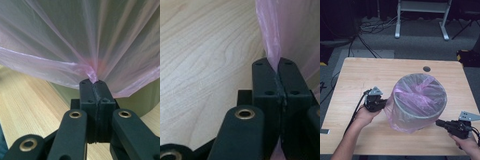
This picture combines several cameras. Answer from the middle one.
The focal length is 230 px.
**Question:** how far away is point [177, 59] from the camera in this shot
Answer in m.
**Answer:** approx. 0.203 metres

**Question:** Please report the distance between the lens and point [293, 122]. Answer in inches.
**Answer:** approx. 3.3 inches

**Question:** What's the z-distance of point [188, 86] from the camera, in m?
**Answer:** approx. 0.190 metres

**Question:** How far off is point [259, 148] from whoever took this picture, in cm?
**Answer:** approx. 6.2 centimetres

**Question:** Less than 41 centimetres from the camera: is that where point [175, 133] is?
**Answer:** yes

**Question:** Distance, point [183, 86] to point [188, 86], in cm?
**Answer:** approx. 0.4 centimetres

